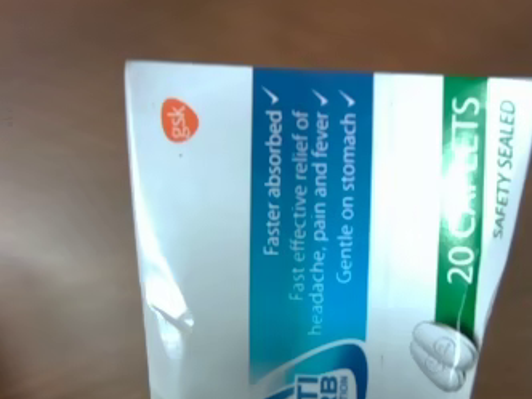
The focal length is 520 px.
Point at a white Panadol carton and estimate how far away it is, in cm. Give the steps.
Location: (329, 180)
Endpoints: (144, 292), (493, 299)
Span in the image = √((493 - 144)² + (299 - 292)²) = 349 px
Real span ≈ 4.3 cm
Distance from the camera = focal length × real span / span in the image = 520 × 4.3 / 349 = 6.4 cm
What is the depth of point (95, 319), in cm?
18.6
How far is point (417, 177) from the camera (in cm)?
6.2
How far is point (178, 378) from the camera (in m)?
0.07
